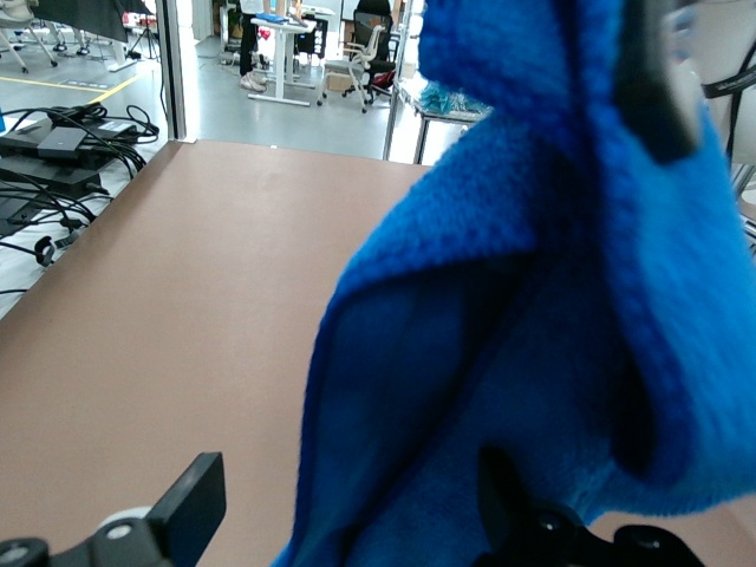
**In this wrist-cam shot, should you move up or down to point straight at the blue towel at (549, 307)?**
Go up to aim at the blue towel at (549, 307).

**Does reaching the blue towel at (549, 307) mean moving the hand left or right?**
Looks like right.

